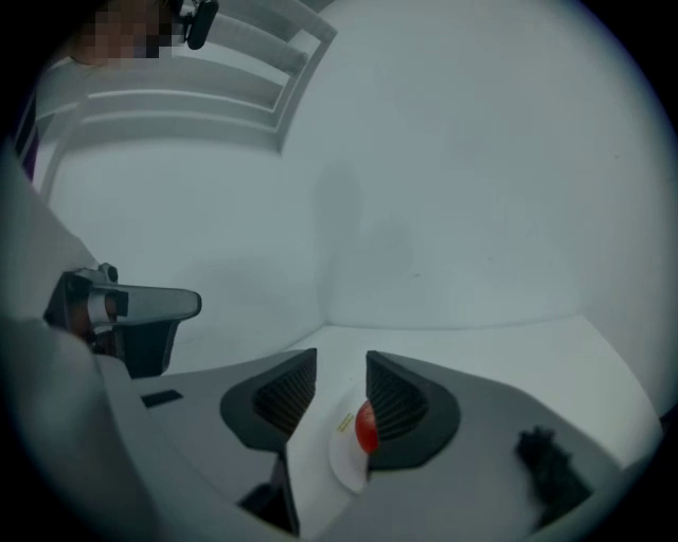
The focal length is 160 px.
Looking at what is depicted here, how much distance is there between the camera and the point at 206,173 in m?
0.417

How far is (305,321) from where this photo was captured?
610 mm

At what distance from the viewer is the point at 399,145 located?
0.331 meters

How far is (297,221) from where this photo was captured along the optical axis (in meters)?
0.653

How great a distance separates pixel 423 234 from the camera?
1.149 ft

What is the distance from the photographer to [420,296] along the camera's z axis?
383 mm

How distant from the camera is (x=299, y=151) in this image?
0.566m

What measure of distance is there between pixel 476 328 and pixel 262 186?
845 millimetres

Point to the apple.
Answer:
(367, 428)

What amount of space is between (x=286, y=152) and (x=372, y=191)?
0.512 metres

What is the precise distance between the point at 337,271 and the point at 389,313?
22.4cm

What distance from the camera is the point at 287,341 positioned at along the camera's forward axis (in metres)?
0.543

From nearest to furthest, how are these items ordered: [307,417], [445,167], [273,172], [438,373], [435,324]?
[438,373], [307,417], [445,167], [435,324], [273,172]

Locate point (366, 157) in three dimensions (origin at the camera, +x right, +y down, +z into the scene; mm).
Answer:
(72, -321, 397)

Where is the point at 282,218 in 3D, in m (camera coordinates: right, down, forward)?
(-0.239, -0.212, 0.620)

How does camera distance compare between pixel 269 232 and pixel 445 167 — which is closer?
pixel 445 167

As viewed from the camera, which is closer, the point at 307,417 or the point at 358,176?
the point at 307,417

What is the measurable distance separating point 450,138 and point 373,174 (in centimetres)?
21.3
